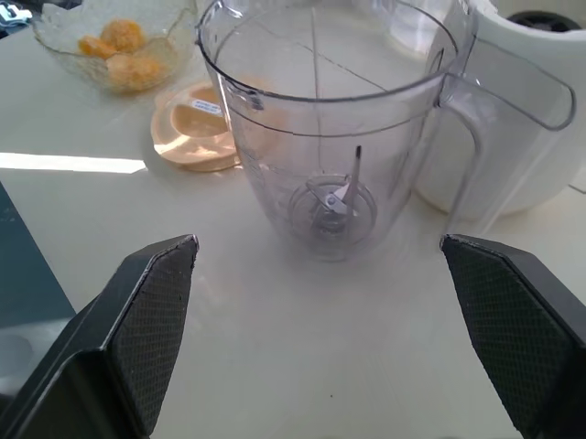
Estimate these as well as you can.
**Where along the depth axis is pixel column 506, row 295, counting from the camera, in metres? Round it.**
0.07 m.

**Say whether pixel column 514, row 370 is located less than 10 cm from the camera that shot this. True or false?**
True.

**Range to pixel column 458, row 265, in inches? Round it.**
4 in.

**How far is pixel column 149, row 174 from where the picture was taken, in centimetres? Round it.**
38 cm.

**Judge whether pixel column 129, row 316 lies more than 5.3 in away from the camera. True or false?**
False.

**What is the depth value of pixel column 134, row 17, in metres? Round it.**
0.49 m.

